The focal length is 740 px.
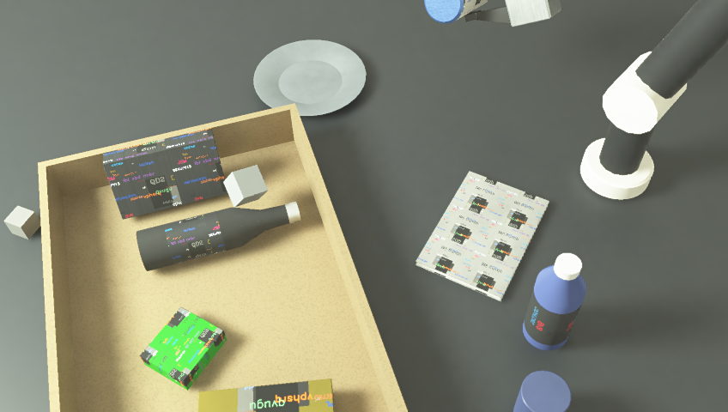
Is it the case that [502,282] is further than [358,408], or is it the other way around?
[502,282]

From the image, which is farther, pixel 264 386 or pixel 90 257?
pixel 90 257

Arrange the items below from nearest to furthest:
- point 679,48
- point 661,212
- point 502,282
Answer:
1. point 679,48
2. point 502,282
3. point 661,212

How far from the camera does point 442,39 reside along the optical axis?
4.536 ft

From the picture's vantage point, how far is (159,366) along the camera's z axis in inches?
37.32

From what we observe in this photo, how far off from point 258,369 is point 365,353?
0.467ft

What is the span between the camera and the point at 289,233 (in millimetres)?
1108

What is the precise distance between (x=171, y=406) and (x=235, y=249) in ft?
0.820

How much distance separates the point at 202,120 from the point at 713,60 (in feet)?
3.012

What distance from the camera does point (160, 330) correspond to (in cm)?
101.2

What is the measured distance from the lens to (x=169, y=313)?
1027 mm

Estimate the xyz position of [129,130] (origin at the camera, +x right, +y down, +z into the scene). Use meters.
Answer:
(-0.400, -0.129, 1.254)

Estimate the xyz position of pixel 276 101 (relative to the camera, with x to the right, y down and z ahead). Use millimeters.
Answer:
(-150, -180, 1271)

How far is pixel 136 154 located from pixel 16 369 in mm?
336

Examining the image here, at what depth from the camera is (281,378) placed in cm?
96.3

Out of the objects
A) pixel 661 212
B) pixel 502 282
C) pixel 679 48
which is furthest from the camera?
pixel 661 212

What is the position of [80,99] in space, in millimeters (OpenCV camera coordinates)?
(-502, -189, 1304)

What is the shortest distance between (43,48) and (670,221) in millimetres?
1151

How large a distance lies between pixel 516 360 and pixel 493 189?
286 millimetres

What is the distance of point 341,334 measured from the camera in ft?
3.285

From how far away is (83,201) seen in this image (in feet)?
3.792

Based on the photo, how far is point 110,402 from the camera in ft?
3.110
